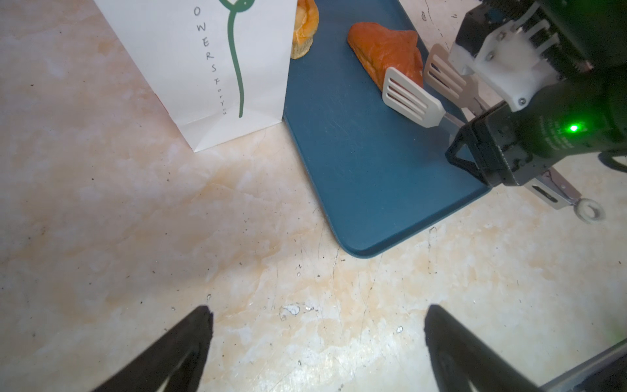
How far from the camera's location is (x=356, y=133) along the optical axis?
300 millimetres

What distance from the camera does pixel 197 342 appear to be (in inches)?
3.56

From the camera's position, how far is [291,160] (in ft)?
0.900

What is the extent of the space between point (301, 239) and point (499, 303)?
0.273 m

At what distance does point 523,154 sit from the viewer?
19.4cm

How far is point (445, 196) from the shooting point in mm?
308

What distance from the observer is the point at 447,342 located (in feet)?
0.249

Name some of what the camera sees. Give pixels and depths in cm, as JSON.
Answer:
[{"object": "blue tray", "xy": [373, 162], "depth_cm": 29.5}]

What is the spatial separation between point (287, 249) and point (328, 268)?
0.051 m

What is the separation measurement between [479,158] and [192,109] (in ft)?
0.901

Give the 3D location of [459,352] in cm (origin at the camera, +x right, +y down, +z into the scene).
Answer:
(4.5, 4.7, 7.0)

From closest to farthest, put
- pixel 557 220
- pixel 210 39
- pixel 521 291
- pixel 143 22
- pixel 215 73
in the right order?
pixel 143 22
pixel 210 39
pixel 215 73
pixel 521 291
pixel 557 220

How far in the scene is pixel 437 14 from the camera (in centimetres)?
41.8

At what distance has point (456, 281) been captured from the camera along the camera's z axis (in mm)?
283

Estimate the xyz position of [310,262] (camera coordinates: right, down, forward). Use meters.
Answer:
(-0.009, 0.073, 0.248)

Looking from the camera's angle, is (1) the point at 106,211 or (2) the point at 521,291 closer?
(1) the point at 106,211

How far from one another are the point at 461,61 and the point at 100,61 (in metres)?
0.394

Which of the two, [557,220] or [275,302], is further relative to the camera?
[557,220]
